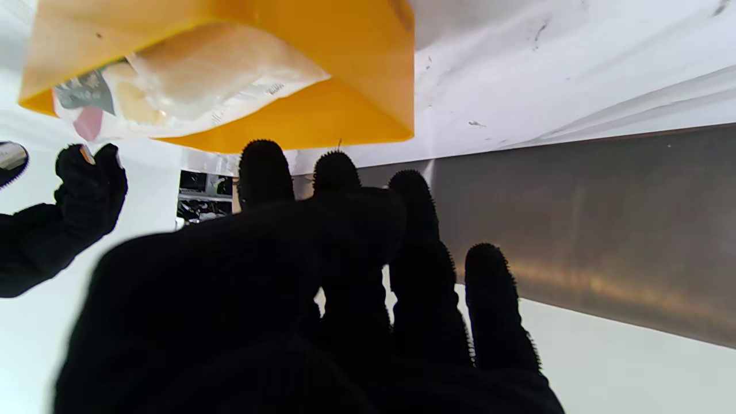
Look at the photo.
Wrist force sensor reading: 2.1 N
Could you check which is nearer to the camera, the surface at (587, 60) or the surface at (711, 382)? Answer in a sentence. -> The surface at (587, 60) is in front.
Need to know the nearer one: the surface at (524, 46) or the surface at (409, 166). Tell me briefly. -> The surface at (524, 46), I think.
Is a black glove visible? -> Yes, it is.
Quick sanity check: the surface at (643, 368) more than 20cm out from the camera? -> yes
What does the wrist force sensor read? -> 2.1 N
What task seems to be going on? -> Handling a packaged item
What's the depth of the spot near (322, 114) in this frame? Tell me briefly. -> Roughly 19.6cm from the viewpoint.
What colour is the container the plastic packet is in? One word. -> Orange
